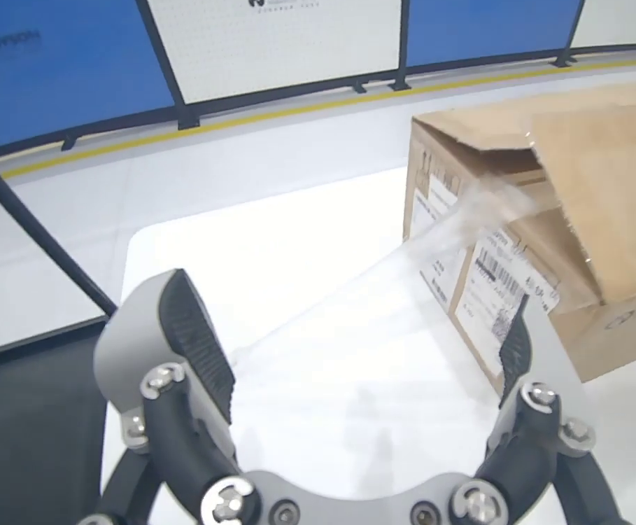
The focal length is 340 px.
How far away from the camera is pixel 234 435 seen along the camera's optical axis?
0.297 metres

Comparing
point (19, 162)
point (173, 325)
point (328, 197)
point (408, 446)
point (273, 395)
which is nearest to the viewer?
point (173, 325)

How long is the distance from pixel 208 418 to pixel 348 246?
37.3 cm

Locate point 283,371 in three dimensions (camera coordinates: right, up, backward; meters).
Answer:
(-0.035, -0.109, -0.334)

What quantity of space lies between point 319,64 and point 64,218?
1.703 metres

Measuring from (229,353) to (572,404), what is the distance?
0.327 meters

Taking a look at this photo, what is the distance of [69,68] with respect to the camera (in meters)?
1.852

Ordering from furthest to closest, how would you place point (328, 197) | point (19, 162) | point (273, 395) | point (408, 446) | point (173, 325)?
point (19, 162), point (328, 197), point (273, 395), point (408, 446), point (173, 325)

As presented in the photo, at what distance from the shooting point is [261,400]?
0.315m

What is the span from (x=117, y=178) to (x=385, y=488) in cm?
201.4

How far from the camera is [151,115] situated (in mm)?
2110

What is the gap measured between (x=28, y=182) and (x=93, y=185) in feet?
1.368

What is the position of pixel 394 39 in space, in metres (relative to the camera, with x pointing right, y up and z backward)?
(0.499, 1.465, -2.189)

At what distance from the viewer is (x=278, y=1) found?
6.353 ft

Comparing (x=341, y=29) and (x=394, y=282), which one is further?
(x=341, y=29)

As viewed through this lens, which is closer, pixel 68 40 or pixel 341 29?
pixel 68 40

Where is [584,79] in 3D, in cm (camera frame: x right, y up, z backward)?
(195.6, 136.9, -225.6)

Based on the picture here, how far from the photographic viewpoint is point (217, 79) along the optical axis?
212.7cm

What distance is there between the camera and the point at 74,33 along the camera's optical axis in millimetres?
1757

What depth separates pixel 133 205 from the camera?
1.648 meters

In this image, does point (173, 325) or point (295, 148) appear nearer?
point (173, 325)

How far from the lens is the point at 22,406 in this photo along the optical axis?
0.563 m

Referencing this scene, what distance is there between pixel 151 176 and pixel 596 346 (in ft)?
6.540
